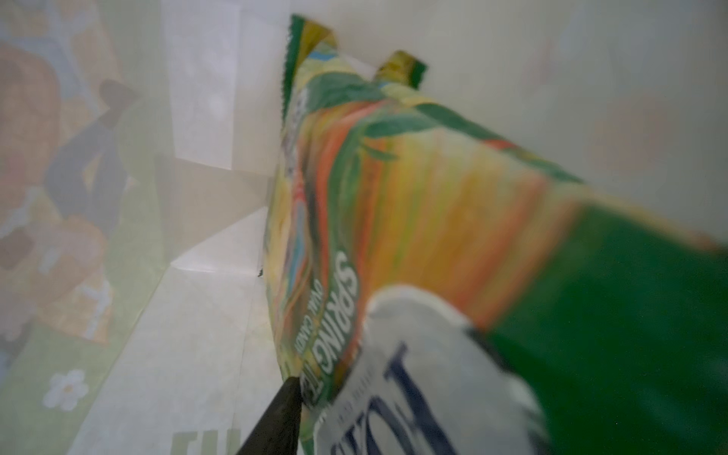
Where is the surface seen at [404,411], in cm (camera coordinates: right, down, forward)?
(1.1, 3.1, 5.0)

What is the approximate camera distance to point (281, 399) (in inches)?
2.92

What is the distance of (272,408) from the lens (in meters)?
0.07

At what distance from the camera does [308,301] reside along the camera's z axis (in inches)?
3.08

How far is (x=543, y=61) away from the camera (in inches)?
3.46

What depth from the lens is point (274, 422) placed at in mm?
64

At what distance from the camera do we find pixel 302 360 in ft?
0.27

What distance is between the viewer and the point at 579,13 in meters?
0.08

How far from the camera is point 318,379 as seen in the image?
0.245 feet

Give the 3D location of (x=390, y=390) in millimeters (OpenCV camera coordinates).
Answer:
(8, 28, 53)

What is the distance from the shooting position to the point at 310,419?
81mm
